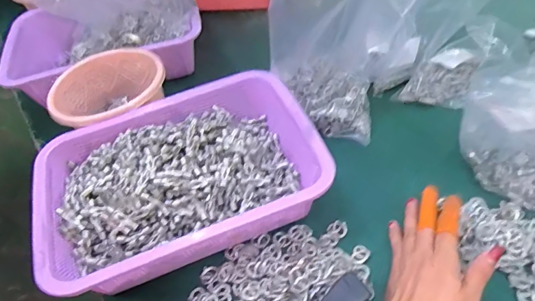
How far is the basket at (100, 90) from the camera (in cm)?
54.0
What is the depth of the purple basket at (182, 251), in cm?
46.1
